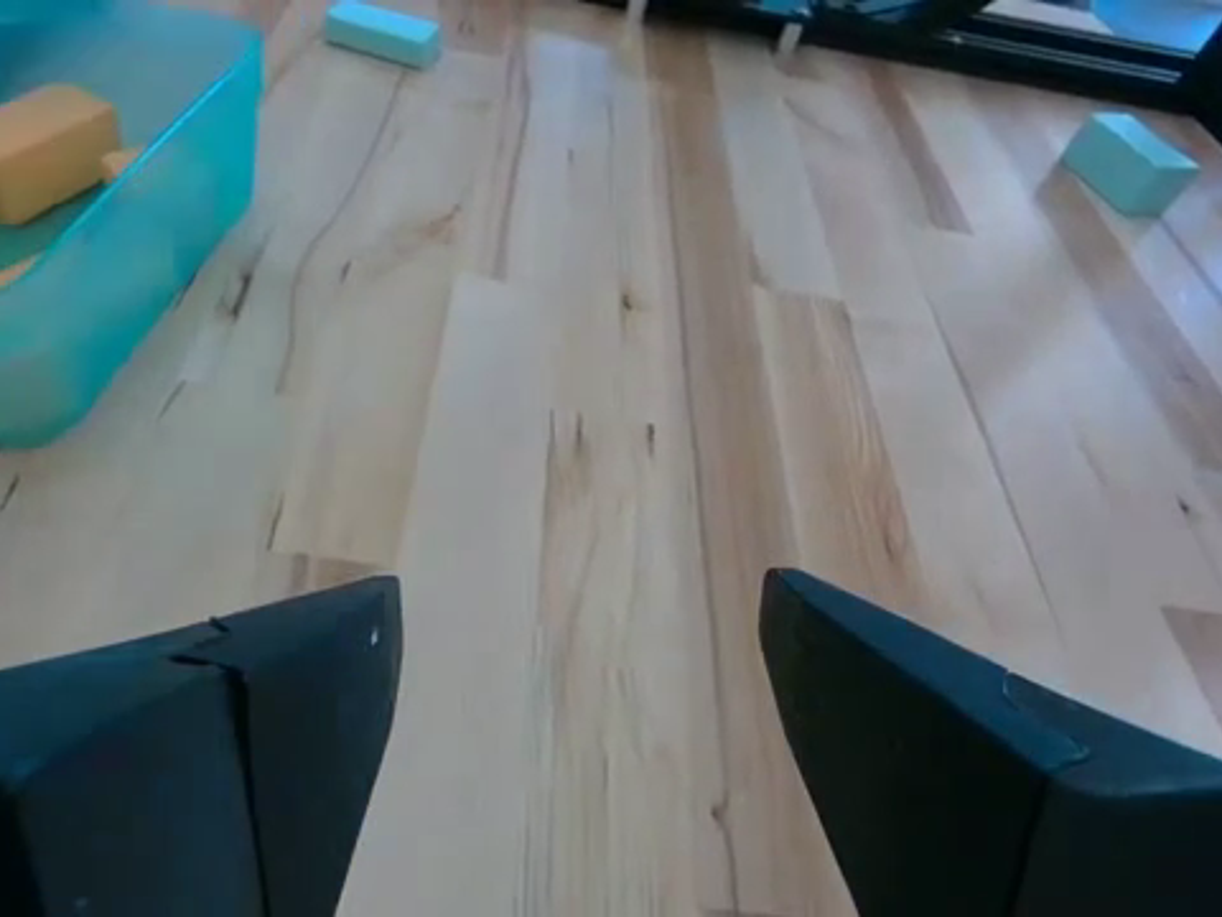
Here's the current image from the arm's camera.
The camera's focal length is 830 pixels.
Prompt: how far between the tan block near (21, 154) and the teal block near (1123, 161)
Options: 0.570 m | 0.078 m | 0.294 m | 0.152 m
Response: 0.570 m

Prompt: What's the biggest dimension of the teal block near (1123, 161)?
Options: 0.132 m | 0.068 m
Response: 0.068 m

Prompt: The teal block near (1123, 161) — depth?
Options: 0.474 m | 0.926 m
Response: 0.474 m

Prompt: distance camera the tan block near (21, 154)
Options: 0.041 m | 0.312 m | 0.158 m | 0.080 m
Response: 0.312 m

